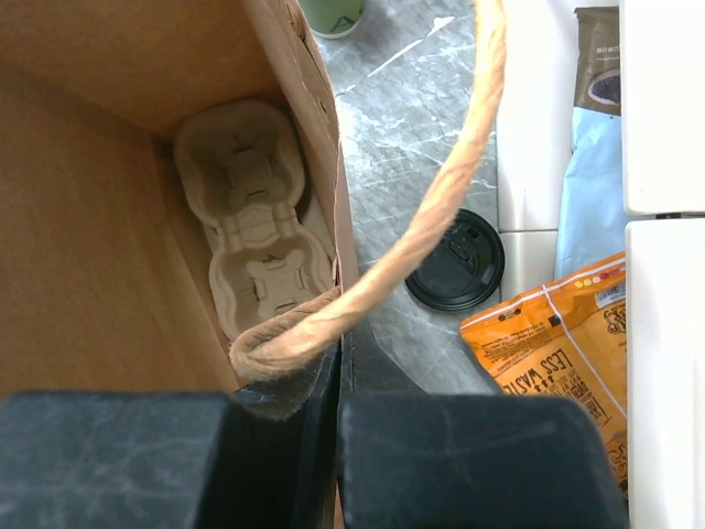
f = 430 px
Is it the case that the spot at (592,274) is closer to the camera than the spot at (333,76)? (Y/N) -> Y
Taking 36 in as the threshold, is the spot at (562,187) beyond it from the camera? (Y/N) -> N
Using depth, how far is the spot at (123,78) from the spot at (560,127)? -> Best guess: 13.6 in.
